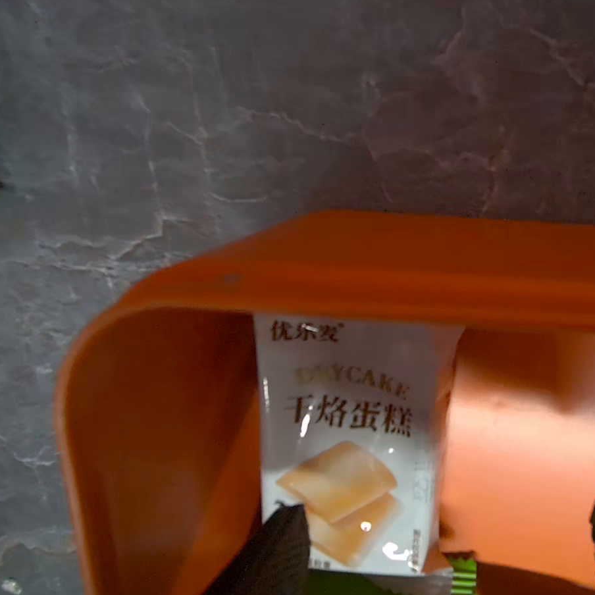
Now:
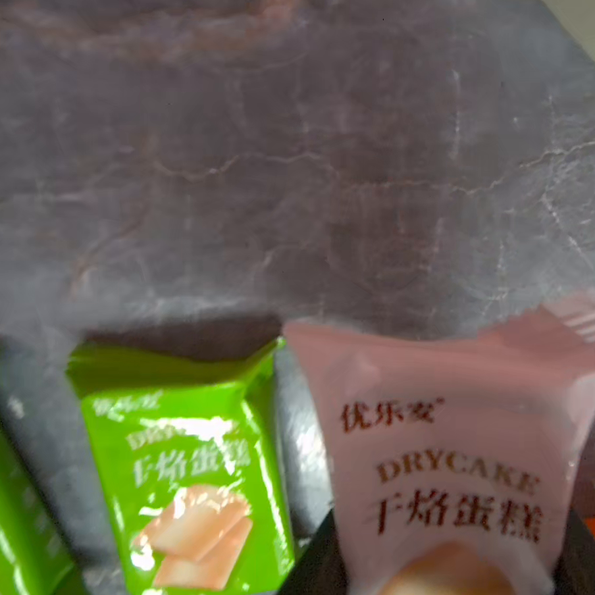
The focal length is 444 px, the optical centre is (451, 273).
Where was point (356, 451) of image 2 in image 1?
moved
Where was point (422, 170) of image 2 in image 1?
out of view
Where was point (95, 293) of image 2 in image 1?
out of view
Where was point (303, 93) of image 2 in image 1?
out of view
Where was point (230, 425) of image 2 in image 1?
out of view
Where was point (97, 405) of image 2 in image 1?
out of view
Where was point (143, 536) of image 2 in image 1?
out of view
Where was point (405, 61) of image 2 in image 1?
out of view
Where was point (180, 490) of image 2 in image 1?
out of view
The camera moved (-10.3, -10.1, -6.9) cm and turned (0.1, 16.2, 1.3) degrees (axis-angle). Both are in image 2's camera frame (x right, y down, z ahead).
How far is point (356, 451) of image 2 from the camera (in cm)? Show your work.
Match in image 1: it moved, so can't triangulate
Estimated depth ≈ 7.1 cm
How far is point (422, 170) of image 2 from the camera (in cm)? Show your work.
Match in image 1: out of view, so can't triangulate
Estimated depth ≈ 12.7 cm
